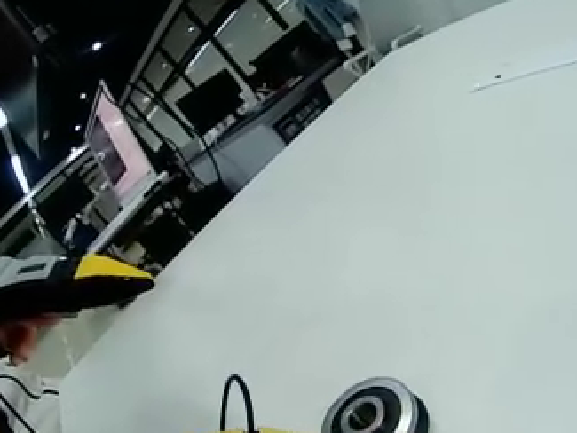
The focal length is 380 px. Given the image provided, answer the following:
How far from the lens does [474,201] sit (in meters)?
0.24

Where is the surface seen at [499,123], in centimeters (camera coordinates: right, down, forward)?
(19.4, -8.8, 29.8)

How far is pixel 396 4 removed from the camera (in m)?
1.97

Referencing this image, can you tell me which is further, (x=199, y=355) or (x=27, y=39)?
(x=27, y=39)

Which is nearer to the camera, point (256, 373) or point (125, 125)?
point (256, 373)

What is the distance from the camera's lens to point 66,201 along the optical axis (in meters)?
2.99

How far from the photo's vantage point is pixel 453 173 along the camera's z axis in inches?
11.26

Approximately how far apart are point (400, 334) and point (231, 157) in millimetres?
2190

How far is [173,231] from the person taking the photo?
3284 mm

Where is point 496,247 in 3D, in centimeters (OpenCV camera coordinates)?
(11.8, 1.5, 19.0)

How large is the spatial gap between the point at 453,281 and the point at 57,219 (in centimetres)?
350.4

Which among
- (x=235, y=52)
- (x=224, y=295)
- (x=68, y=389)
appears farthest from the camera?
(x=235, y=52)

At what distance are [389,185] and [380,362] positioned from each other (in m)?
0.20

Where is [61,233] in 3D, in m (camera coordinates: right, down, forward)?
(-2.100, 0.120, 3.042)

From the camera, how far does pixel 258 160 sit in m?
2.24

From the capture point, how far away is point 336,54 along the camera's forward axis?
2319 mm

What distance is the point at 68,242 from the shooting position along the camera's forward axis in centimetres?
315.4

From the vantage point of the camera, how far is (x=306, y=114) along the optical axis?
2195 mm

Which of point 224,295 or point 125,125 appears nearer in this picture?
point 224,295

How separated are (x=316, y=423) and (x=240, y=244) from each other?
320mm

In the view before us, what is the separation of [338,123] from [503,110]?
1.249ft

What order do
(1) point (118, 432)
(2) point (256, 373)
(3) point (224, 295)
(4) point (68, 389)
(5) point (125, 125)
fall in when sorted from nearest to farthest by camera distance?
(2) point (256, 373) < (1) point (118, 432) < (3) point (224, 295) < (4) point (68, 389) < (5) point (125, 125)

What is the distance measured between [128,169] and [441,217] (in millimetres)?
714
